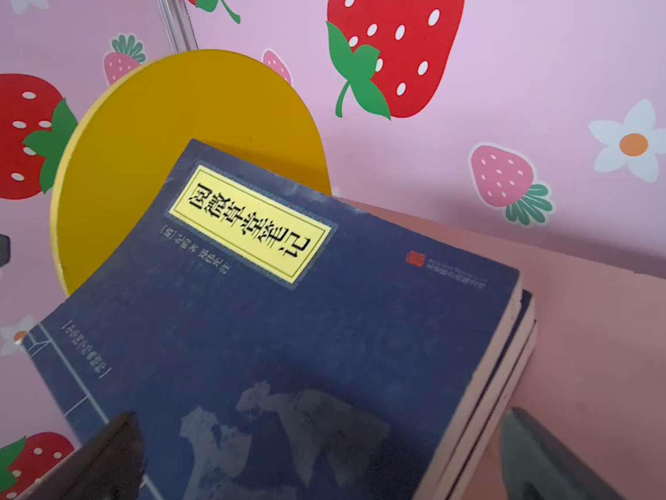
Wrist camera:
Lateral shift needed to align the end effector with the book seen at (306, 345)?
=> 0.004 metres left.
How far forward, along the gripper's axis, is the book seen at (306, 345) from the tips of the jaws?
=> About 0.043 metres.
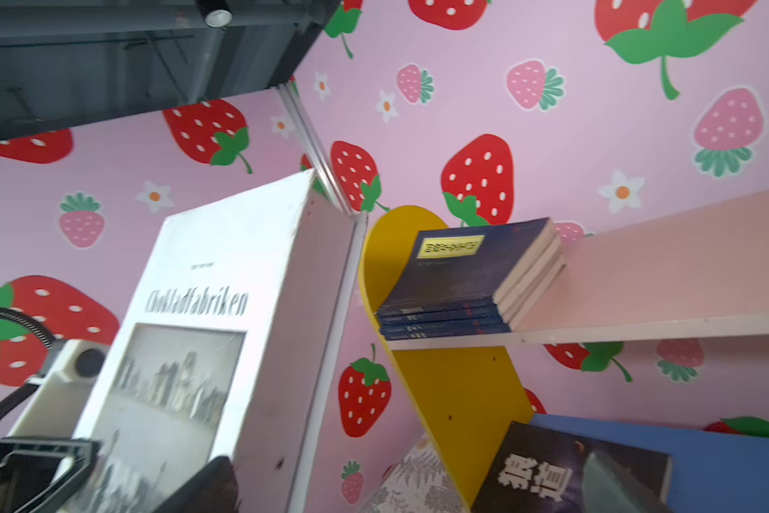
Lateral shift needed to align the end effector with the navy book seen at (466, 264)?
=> 0.066 metres right.
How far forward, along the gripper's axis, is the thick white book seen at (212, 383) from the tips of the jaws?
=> About 0.070 metres.
